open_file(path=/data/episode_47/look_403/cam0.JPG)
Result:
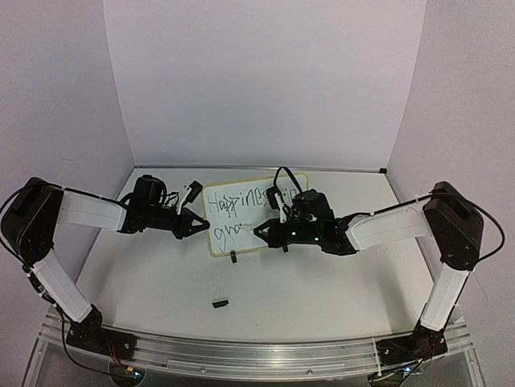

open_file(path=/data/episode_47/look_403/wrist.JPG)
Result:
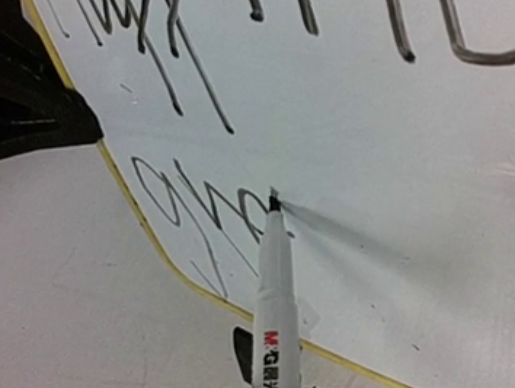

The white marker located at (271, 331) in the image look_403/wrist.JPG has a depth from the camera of 4.1 inches.
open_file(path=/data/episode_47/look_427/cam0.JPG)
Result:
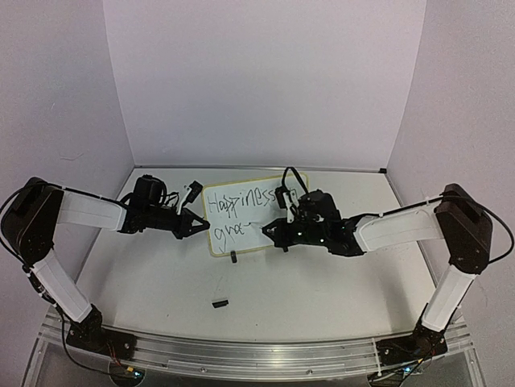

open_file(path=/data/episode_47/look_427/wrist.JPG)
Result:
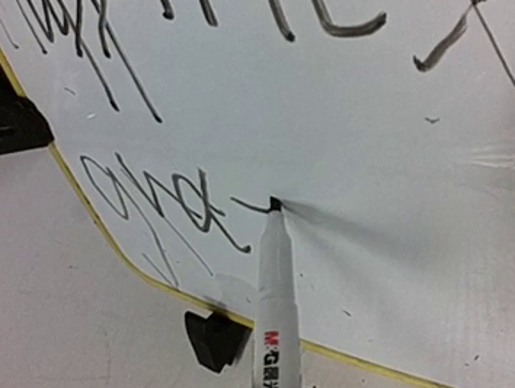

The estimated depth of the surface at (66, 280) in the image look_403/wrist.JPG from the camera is 12.7 inches.
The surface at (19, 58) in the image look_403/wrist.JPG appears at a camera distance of 7.2 inches.
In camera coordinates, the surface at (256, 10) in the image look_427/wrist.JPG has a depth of 3.8 inches.
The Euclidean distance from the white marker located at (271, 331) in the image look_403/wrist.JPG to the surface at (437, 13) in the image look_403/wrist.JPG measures 2.8 inches.
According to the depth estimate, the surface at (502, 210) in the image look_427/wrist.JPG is 3.8 inches from the camera.
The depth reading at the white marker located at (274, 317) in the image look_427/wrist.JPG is 4.2 inches.
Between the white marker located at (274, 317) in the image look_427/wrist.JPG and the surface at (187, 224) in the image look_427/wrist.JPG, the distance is 3.2 inches.
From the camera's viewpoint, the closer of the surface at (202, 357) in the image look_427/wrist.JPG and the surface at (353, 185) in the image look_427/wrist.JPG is the surface at (353, 185) in the image look_427/wrist.JPG.
